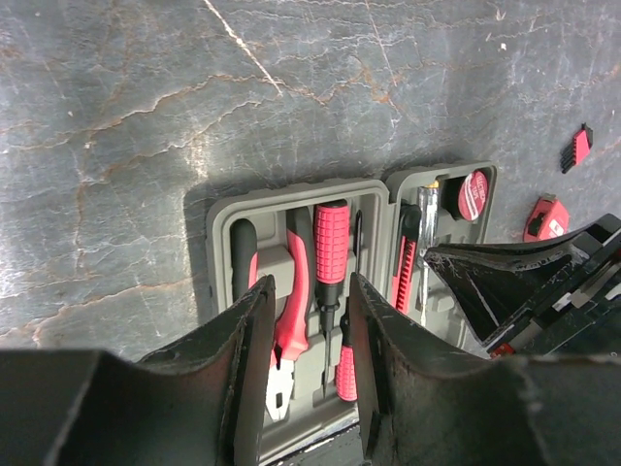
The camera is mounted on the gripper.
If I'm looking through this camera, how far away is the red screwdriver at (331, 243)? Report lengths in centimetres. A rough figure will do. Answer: 24
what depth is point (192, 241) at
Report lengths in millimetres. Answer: 214
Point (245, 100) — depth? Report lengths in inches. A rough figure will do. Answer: 8
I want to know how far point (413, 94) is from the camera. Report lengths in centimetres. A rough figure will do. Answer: 27
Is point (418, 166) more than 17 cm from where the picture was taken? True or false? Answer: True.
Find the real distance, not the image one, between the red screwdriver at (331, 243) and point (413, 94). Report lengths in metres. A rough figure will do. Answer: 0.13
